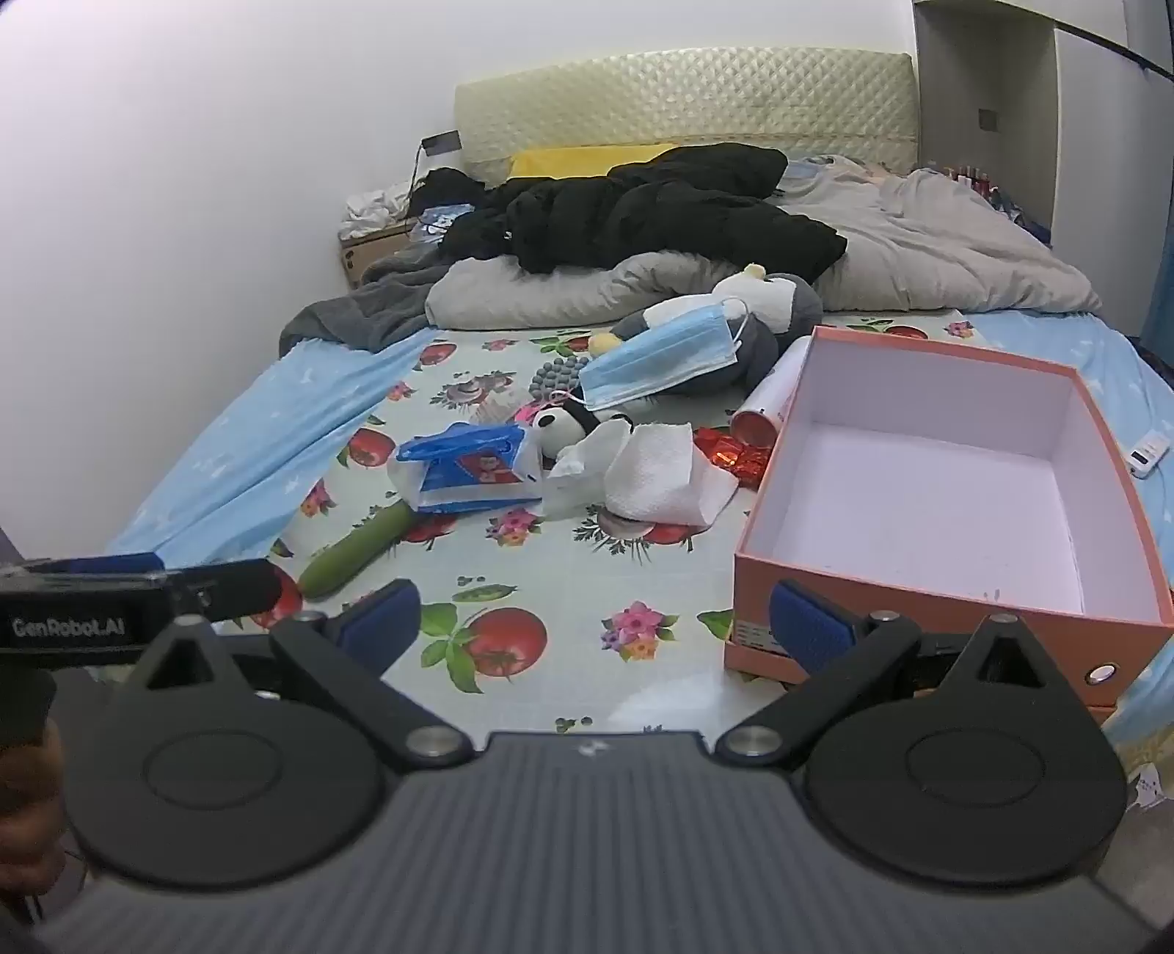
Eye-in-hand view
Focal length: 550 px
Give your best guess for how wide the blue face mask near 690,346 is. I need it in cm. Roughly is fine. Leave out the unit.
7
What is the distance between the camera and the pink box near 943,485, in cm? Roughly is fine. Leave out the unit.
47
